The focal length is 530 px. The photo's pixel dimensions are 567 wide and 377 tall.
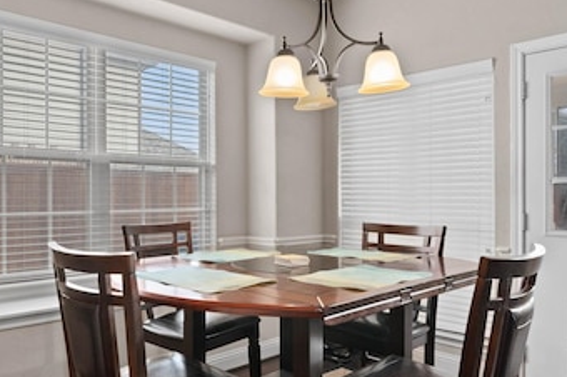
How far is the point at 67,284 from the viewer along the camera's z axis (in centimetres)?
145

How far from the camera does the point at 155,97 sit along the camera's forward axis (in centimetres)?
356

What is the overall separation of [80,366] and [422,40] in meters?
3.23

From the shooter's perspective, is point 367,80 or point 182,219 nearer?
point 367,80

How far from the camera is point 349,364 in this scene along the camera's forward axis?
2.61m

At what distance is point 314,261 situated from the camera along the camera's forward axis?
241 cm

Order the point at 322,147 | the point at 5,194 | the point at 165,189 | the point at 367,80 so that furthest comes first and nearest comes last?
the point at 322,147, the point at 165,189, the point at 5,194, the point at 367,80

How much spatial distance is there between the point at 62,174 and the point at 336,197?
2.16 meters

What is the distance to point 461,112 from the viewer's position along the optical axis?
369cm

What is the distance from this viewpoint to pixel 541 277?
3366mm

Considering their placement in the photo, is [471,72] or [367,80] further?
[471,72]

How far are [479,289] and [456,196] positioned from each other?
2.42 m

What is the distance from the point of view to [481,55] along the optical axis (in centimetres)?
358

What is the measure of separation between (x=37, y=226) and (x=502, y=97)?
2931mm

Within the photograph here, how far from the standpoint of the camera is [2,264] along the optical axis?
274 cm

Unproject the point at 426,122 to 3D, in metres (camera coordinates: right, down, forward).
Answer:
(0.98, -0.45, 3.86)

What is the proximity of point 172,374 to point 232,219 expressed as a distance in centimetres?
241

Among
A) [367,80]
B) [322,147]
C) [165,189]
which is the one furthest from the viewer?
[322,147]

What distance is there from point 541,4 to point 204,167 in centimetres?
235

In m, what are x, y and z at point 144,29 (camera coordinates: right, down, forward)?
(-0.93, -1.05, 3.47)

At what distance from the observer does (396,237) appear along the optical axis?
13.1 feet

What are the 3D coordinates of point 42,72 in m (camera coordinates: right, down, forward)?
(-1.39, -0.67, 2.94)

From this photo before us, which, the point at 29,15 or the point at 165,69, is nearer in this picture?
the point at 29,15
